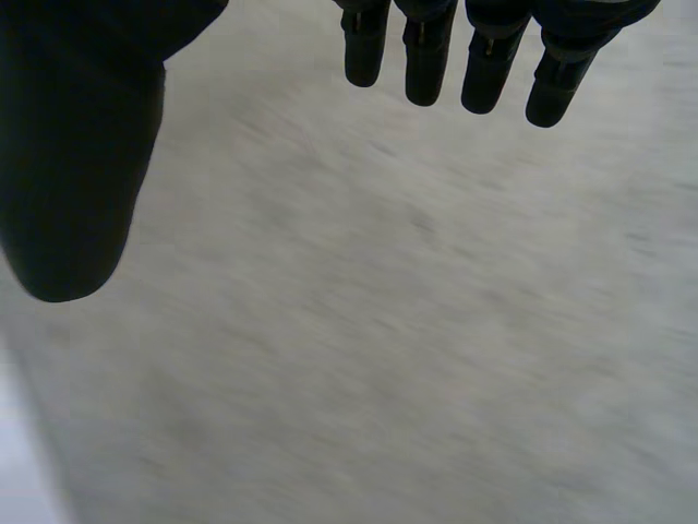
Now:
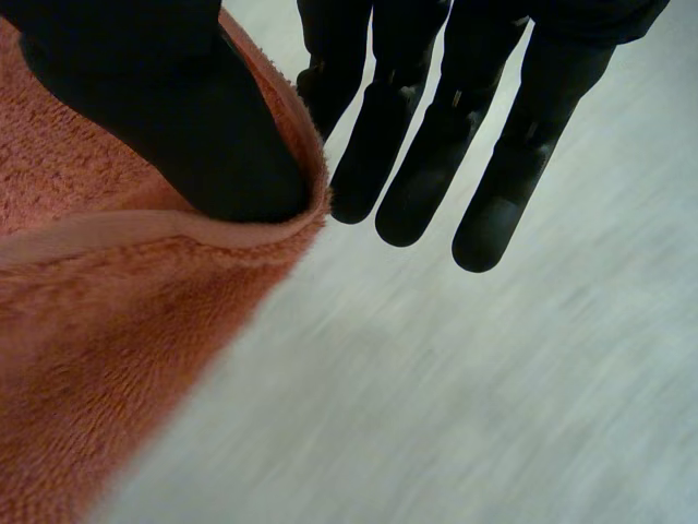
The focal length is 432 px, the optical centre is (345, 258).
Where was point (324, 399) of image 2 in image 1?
[362, 261]
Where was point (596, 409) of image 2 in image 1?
[622, 344]
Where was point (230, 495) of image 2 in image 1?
[265, 316]
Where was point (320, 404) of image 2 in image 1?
[357, 265]
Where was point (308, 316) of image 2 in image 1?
[365, 187]
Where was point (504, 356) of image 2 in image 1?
[542, 271]
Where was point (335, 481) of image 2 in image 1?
[355, 332]
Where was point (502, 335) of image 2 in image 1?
[545, 252]
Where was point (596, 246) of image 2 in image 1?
[671, 193]
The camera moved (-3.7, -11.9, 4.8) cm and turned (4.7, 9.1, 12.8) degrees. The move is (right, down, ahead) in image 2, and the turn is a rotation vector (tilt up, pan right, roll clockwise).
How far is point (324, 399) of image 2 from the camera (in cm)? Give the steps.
Same point in image 1: (362, 261)
Lens distortion: small
Corrected for the turn = (362, 261) rotated by (-4.7, -9.1, -12.8) degrees = (298, 300)
Disparity in y = 300 - 399 = -99 px
Pixels from centre = 300 - 258 = 42 px
Depth = (focal length · move down - pixels from centre · move ahead) / disparity = (432 · (-11.9) - 42 · 4.8) / (-99) = (-5140.8 - 201.6) / (-99) = -5342.4 / (-99) = 54.0 cm
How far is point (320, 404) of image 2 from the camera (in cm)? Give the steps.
Same point in image 1: (357, 265)
Lens distortion: small
Corrected for the turn = (357, 265) rotated by (-4.7, -9.1, -12.8) degrees = (294, 305)
Disparity in y = 305 - 404 = -99 px
Pixels from centre = 305 - 258 = 47 px
Depth = (focal length · move down - pixels from centre · move ahead) / disparity = (432 · (-11.9) - 47 · 4.8) / (-99) = (-5140.8 - 225.6) / (-99) = -5366.4 / (-99) = 54.2 cm
